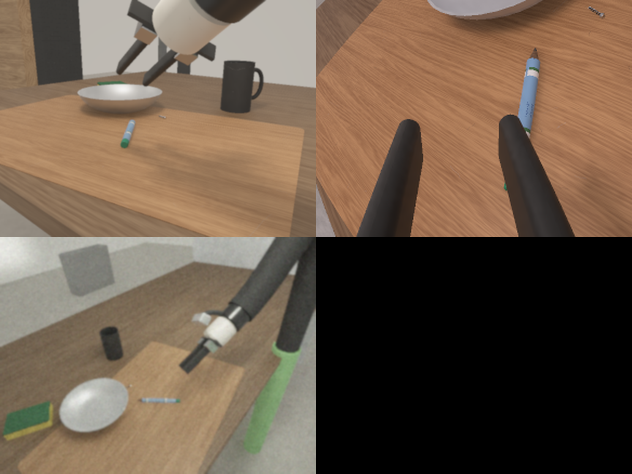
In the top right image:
[request] Who's farther from the camera here, the marker at (528, 93) or pixel (434, 124)?
[reply] Pixel (434, 124).
[request] Say the depth of pixel (510, 104). Measure in cm.
[reply] Approx. 26.1 cm.
[request] What is the distance between the camera and pixel (576, 191), in cm?
[reply] Approx. 20.4 cm.
[request] At what distance from the camera does pixel (399, 20) appear, in cm?
[reply] Approx. 40.3 cm.
